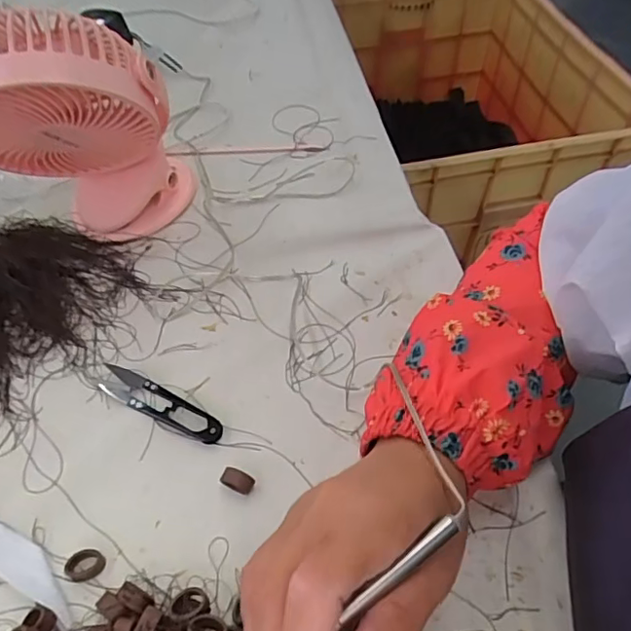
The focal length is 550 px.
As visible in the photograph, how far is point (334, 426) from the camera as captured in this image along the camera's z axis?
37.6 centimetres

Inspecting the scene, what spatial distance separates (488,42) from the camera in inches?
58.77

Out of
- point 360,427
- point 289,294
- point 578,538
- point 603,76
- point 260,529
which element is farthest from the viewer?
point 603,76

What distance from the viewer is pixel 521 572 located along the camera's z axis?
0.314 metres

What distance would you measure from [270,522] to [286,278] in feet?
0.635

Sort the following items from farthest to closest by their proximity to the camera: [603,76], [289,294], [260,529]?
[603,76] > [289,294] > [260,529]

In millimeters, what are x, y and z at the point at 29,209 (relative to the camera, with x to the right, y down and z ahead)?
(-258, -95, 493)

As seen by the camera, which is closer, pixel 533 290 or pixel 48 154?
pixel 533 290

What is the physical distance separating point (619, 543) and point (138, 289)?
1.191 ft

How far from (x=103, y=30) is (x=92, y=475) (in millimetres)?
287

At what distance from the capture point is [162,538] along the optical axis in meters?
0.334

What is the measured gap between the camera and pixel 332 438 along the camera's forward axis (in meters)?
0.369

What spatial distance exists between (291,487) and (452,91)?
154.6cm

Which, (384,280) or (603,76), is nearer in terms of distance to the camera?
(384,280)

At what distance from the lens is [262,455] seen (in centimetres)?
36.3

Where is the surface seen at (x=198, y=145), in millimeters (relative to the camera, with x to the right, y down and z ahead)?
(-115, -167, 538)

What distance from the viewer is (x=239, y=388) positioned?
0.390 meters

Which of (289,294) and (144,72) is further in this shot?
(289,294)

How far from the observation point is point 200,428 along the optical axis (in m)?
0.370

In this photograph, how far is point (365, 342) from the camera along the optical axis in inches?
16.29

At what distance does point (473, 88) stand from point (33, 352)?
1.554 metres

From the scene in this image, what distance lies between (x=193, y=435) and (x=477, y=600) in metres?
0.200

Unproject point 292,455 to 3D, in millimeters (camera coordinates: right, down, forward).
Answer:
(-15, 93, 363)
